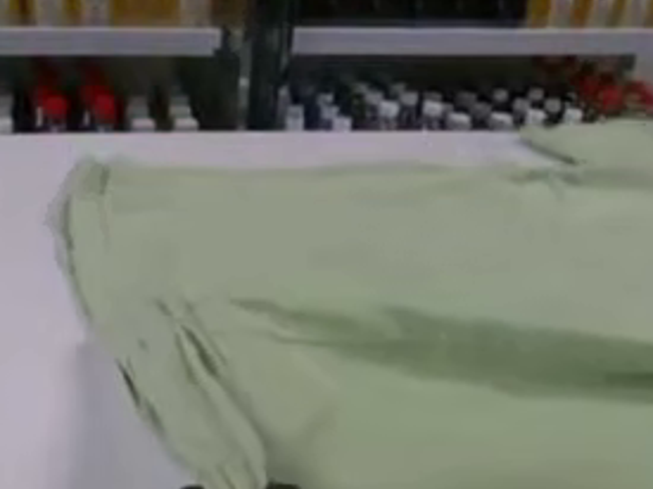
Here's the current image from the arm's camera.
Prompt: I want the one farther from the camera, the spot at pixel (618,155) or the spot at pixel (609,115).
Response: the spot at pixel (609,115)

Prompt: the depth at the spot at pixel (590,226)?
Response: 0.46 m

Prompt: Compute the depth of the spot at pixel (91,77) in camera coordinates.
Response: 1.32 m

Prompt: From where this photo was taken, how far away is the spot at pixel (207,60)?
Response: 1.27 m

